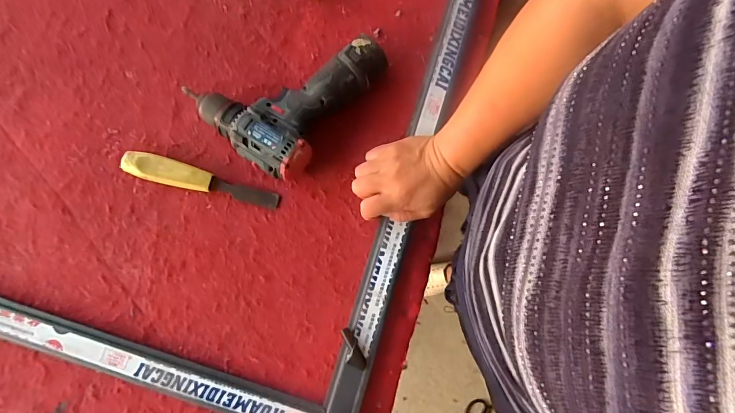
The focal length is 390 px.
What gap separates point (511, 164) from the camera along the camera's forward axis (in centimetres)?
36.5

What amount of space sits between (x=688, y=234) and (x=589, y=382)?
65 millimetres

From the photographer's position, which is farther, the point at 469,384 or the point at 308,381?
the point at 469,384

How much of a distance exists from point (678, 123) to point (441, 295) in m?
1.142

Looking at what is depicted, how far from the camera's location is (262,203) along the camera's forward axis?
0.480 metres

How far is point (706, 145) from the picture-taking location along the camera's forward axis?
0.132 metres

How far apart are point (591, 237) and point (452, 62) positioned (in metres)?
0.396

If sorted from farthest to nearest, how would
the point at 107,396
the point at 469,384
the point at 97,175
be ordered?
1. the point at 469,384
2. the point at 97,175
3. the point at 107,396

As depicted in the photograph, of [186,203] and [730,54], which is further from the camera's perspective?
[186,203]

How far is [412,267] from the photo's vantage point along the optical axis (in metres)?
0.468

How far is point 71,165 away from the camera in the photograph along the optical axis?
491 millimetres

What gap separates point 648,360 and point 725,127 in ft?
0.271

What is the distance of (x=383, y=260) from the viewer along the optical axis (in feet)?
1.503

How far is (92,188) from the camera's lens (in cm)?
48.8

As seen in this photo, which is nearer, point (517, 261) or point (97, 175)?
point (517, 261)

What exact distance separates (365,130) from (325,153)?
0.202ft

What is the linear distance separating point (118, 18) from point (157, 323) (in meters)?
0.409

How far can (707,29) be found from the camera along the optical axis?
140 mm

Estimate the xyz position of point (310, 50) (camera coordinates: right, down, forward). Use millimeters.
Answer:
(-75, -207, 513)

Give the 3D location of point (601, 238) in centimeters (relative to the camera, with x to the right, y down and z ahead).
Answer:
(9.3, 1.3, 15.5)

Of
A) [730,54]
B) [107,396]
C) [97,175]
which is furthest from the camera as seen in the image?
[97,175]

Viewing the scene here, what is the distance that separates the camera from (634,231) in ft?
0.474

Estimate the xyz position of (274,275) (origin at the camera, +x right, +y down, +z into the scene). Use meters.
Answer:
(-0.112, 0.083, 0.467)
